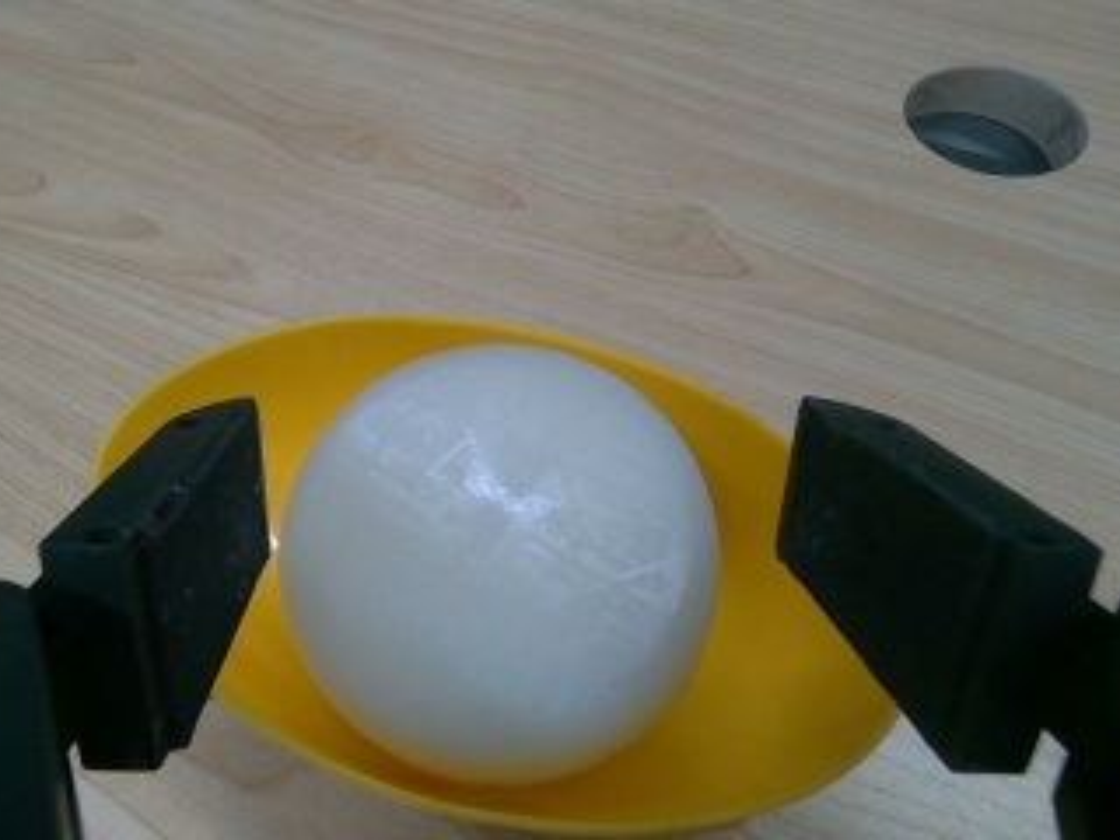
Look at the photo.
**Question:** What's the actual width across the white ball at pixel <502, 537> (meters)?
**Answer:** 0.060

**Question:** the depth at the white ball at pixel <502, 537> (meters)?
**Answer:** 0.105

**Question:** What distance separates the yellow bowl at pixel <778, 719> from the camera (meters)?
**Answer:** 0.100

